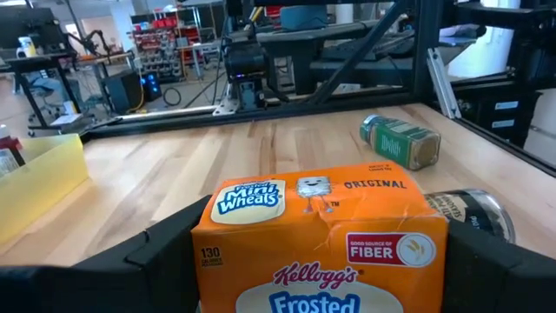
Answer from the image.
Question: What is the distance between the surface at (x=134, y=71) and the surface at (x=477, y=262), measured point to point?
A. 2.29 metres B. 4.98 metres C. 1.05 metres
Answer: B. 4.98 metres

Question: What is the depth value of the surface at (x=134, y=71)?
A. 4.28 metres B. 2.48 metres
Answer: A. 4.28 metres

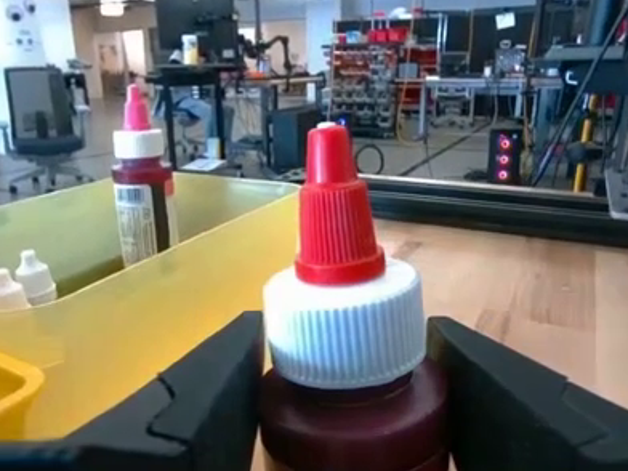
Question: What is the distance between the surface at (x=442, y=29) and the surface at (x=471, y=450), measured point to point?
A. 5.53 metres B. 9.25 metres C. 3.30 metres D. 15.49 metres
Answer: A. 5.53 metres

Question: What is the depth value of the surface at (x=209, y=414)?
A. 0.06 metres B. 0.13 metres C. 0.03 metres D. 0.27 metres
Answer: A. 0.06 metres

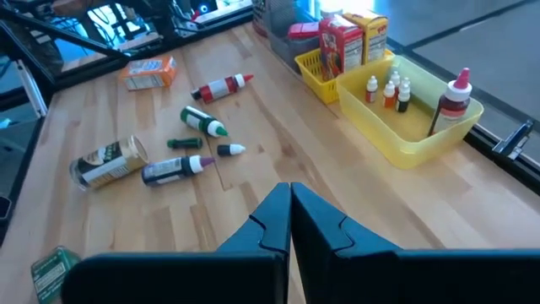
Question: What is the distance between the surface at (x=208, y=133) and the surface at (x=399, y=143), measured point to point?
A. 0.32 metres B. 0.68 metres
Answer: A. 0.32 metres

Question: What is the depth value of the surface at (x=472, y=202)?
A. 0.19 metres B. 0.34 metres
Answer: B. 0.34 metres

